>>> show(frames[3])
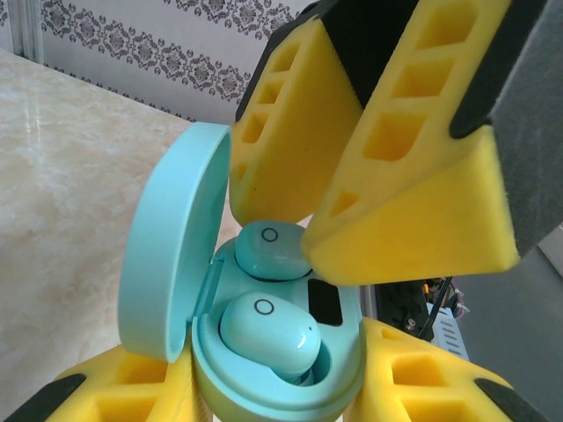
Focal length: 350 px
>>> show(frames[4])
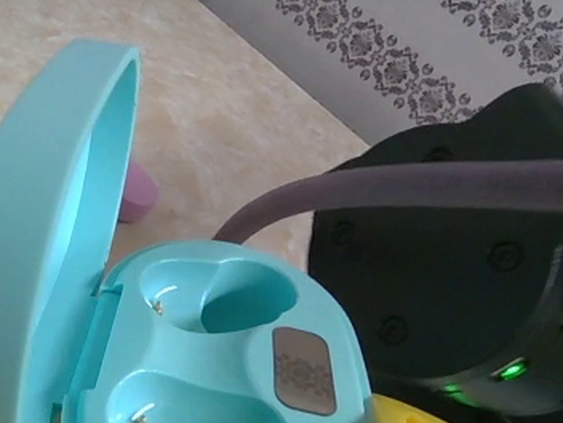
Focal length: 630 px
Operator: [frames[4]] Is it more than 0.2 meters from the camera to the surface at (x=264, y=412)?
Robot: no
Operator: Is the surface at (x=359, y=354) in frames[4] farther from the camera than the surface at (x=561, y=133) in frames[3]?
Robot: yes
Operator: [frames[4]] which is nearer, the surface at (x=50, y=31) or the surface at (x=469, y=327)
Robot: the surface at (x=469, y=327)
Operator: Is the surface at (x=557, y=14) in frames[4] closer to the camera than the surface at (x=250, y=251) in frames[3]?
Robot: no
